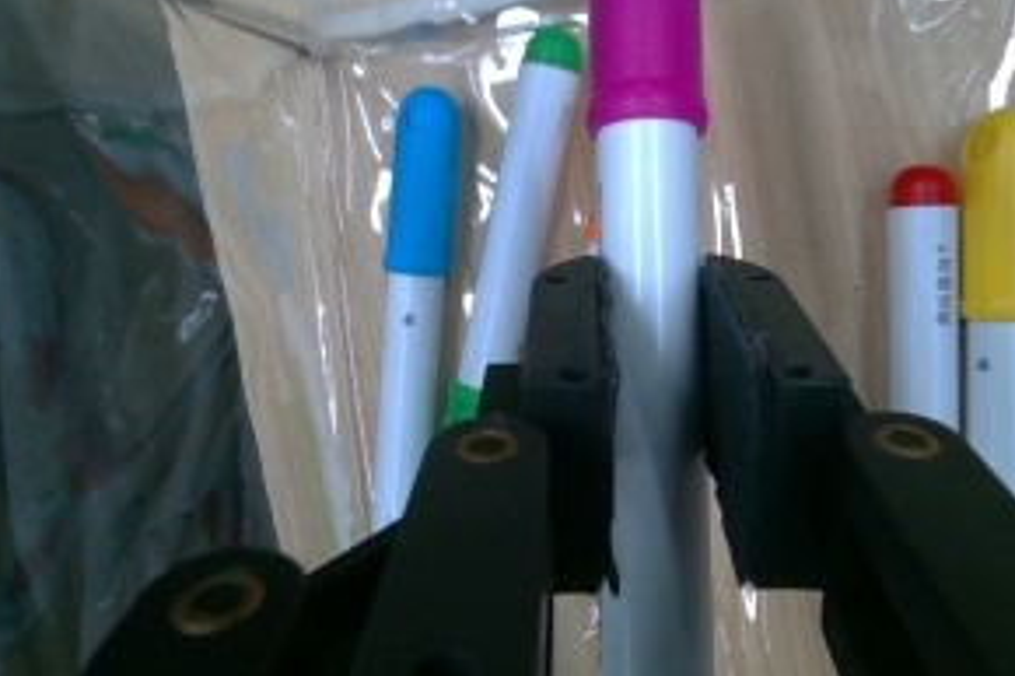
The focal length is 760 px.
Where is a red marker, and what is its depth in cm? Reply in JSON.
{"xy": [922, 295], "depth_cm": 17.1}
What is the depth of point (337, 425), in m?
0.211
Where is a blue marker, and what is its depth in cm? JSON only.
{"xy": [414, 281], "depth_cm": 19.0}
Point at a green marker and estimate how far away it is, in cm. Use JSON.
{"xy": [523, 215], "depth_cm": 18.6}
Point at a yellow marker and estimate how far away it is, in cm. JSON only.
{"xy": [1002, 302], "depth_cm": 16.6}
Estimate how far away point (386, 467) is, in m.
0.194
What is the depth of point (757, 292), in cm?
10.0
